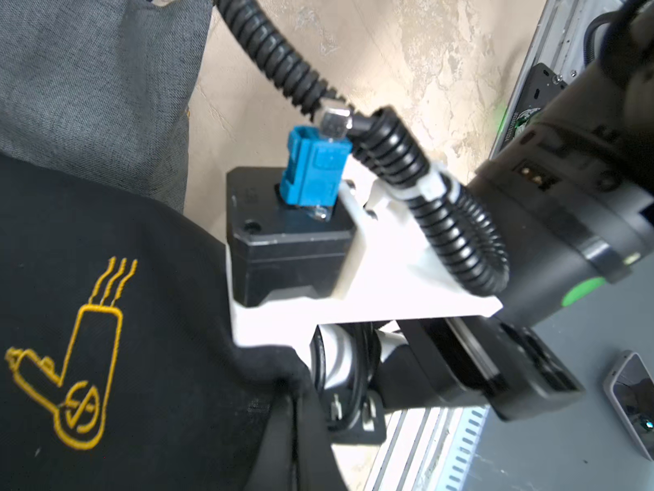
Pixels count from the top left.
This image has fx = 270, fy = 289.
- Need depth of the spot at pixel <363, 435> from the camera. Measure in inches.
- 4.9 in
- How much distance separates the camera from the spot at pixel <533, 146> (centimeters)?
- 11.0 cm
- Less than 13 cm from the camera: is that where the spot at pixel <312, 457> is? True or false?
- true
